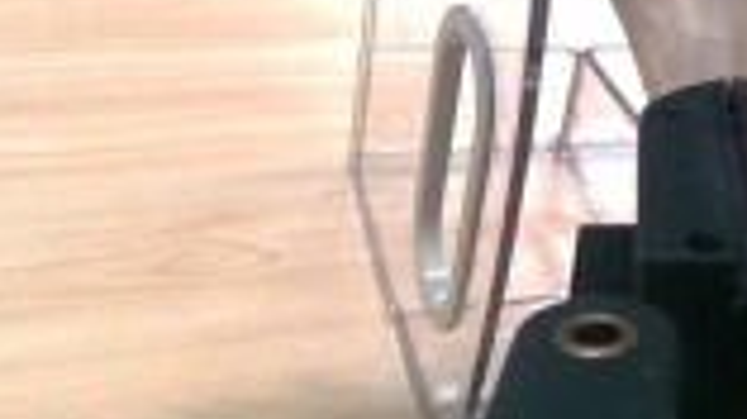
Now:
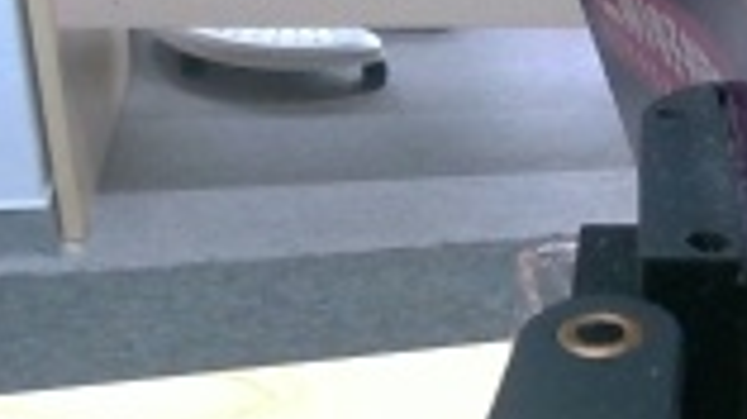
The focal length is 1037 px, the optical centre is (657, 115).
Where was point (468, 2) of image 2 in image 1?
out of view
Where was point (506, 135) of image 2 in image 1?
out of view
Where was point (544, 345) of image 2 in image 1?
on the gripper
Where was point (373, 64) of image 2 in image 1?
out of view
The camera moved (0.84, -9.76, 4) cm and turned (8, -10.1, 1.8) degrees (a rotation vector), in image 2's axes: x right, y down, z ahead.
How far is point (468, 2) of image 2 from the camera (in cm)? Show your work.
Match in image 1: out of view, so can't triangulate
Depth by eye ≈ 149.3 cm
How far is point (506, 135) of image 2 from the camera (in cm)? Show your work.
Match in image 1: out of view, so can't triangulate
Depth by eye ≈ 191.2 cm
